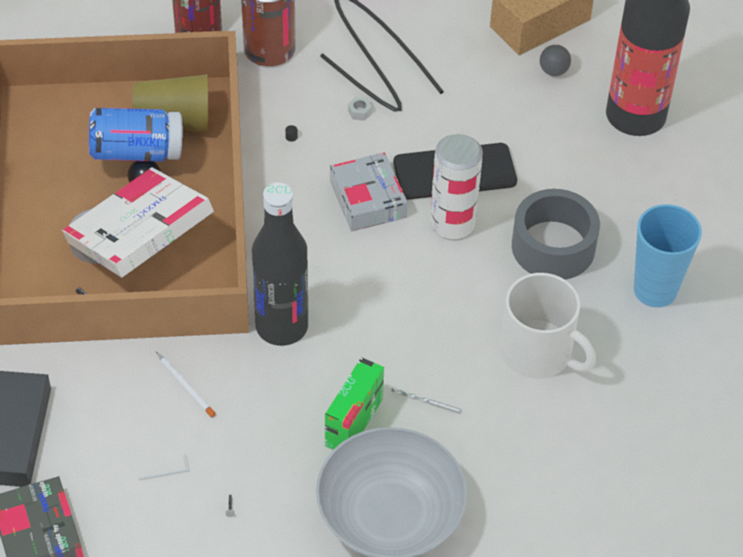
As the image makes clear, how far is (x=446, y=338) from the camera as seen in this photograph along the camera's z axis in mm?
2117

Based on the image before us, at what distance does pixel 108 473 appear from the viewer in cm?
200.2

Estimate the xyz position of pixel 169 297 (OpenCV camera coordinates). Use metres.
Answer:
(-0.221, 0.021, 2.051)

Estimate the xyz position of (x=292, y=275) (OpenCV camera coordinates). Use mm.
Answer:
(-84, -3, 2008)

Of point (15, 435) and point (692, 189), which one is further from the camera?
point (692, 189)

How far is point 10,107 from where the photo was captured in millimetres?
2308

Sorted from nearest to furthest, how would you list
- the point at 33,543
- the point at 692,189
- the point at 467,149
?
the point at 33,543, the point at 467,149, the point at 692,189

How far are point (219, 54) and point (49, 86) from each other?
21.6 centimetres

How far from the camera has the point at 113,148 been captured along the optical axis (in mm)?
2171

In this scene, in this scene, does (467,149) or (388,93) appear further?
(388,93)

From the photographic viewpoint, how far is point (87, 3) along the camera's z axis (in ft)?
7.95

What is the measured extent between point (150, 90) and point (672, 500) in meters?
0.78

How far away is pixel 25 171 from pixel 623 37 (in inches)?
28.61

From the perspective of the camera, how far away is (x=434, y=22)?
7.923 ft

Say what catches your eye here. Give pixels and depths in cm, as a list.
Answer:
- pen [186,386]: 206.2 cm
- can [456,186]: 211.9 cm

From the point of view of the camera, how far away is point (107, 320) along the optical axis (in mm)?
2077

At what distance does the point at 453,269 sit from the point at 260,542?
41.7 cm

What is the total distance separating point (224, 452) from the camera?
2021 millimetres
